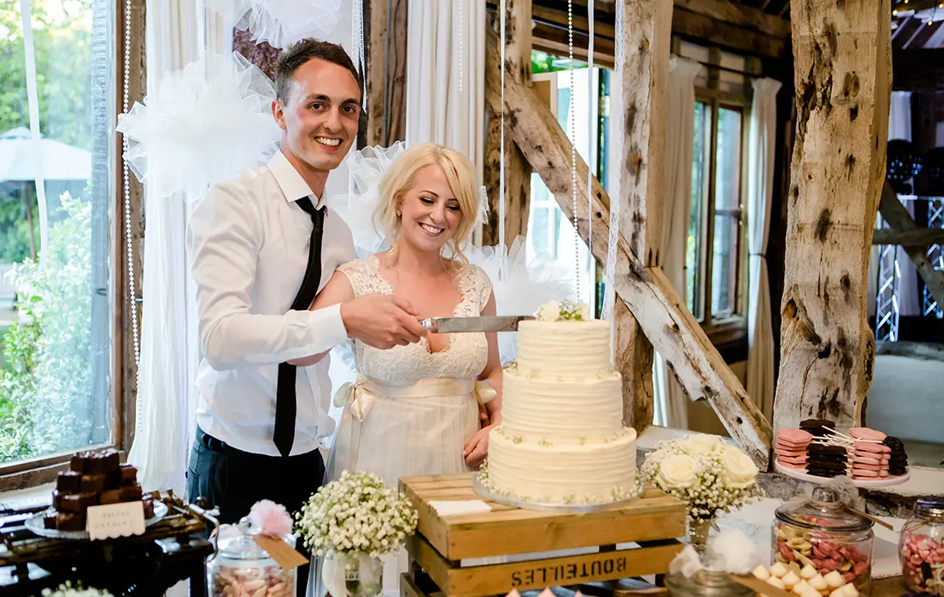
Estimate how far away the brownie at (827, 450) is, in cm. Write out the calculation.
Edges: (807, 449), (845, 448)
Physical size ≈ 10.9 cm
Apparent size = √((845 − 807)² + (449 − 448)²) = 38 px
Focal length ≈ 910 px
Distance from the camera = focal length × physical size ÷ apparent size = 910 × 10.9 ÷ 38 = 261.0 cm
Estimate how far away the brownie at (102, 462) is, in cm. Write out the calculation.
Edges: (85, 463), (120, 459)
Physical size ≈ 6.3 cm
Apparent size = √((120 − 85)² + (463 − 459)²) = 35 px
Distance from the camera = focal length × physical size ÷ apparent size = 910 × 6.3 ÷ 35 = 163.8 cm
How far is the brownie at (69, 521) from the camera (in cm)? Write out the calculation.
Edges: (55, 520), (85, 523)
Physical size ≈ 5.2 cm
Apparent size = √((85 − 55)² + (523 − 520)²) = 30 px
Distance from the camera = focal length × physical size ÷ apparent size = 910 × 5.2 ÷ 30 = 157.7 cm
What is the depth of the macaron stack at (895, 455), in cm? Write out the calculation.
Edges: (892, 436), (899, 475)
Physical size ≈ 11.2 cm
Apparent size = √((899 − 892)² + (475 − 436)²) = 40 px
Distance from the camera = focal length × physical size ÷ apparent size = 910 × 11.2 ÷ 40 = 254.8 cm
